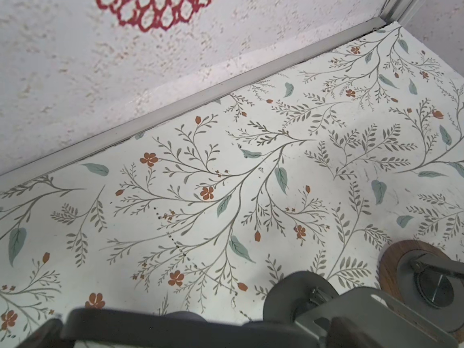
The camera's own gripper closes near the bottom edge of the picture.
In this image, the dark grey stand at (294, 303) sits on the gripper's right.
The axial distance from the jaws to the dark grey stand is 11.1 centimeters.
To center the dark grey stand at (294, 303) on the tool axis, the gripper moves 8.1 centimeters to the right and 12.0 centimeters down.
